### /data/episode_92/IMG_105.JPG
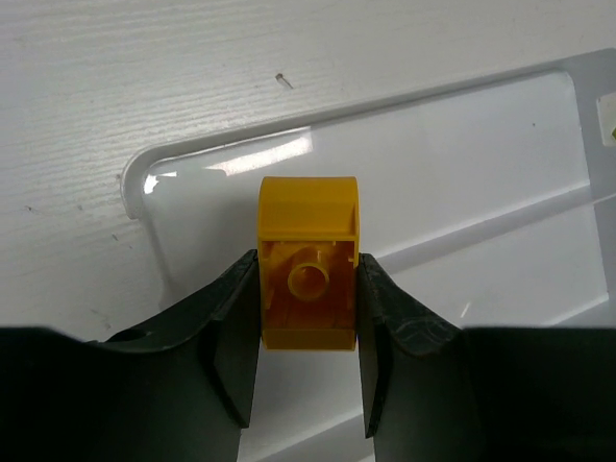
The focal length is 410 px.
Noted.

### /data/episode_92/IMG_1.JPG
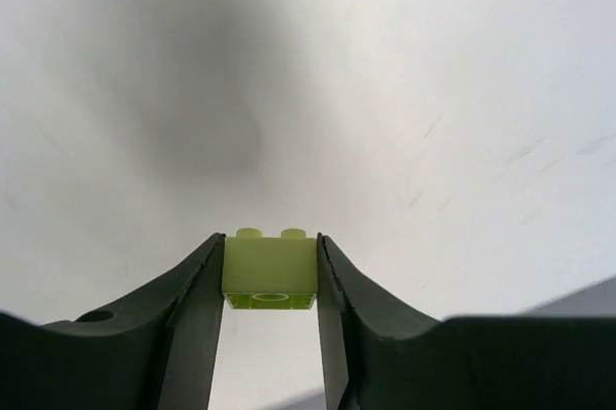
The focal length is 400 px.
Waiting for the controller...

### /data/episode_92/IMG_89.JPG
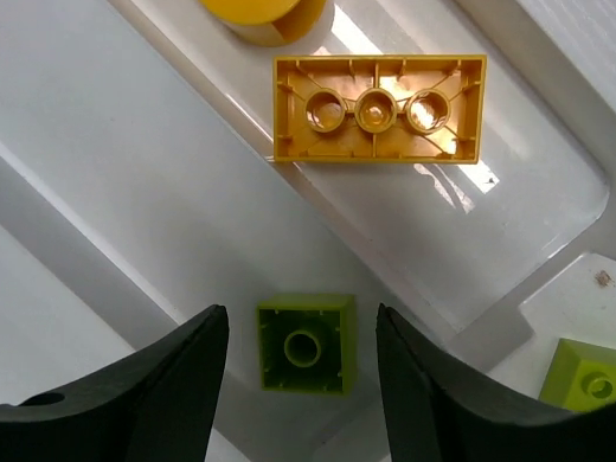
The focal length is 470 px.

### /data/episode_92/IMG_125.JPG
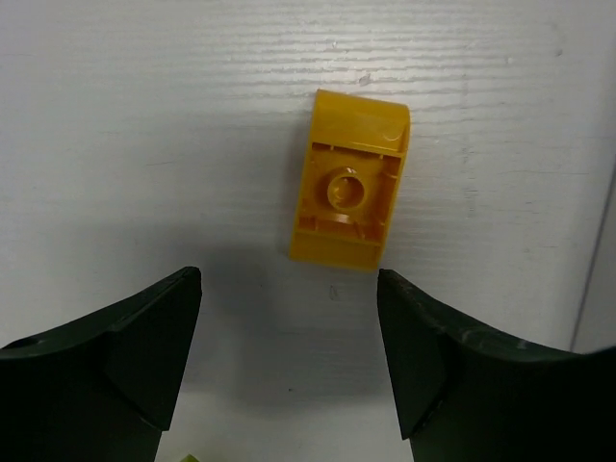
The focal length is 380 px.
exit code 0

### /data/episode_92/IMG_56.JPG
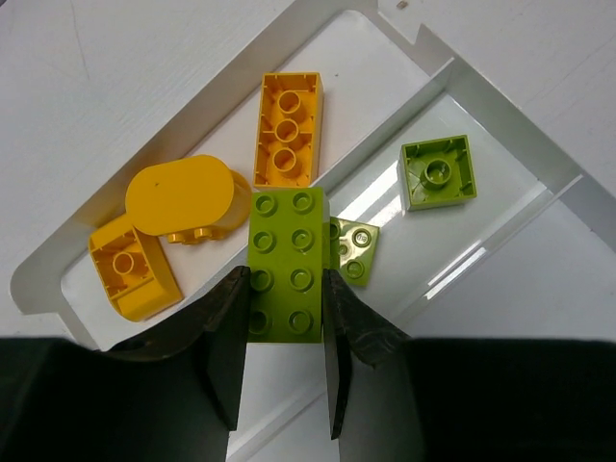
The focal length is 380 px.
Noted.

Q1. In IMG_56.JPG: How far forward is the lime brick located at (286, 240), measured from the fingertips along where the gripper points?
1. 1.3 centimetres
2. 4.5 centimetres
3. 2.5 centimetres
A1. 1

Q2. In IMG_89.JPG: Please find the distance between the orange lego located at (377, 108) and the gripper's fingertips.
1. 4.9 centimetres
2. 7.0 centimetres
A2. 2

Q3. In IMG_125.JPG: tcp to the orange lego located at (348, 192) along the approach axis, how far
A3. 1.3 centimetres.

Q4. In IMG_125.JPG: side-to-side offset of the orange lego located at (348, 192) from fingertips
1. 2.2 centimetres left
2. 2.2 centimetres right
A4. 2

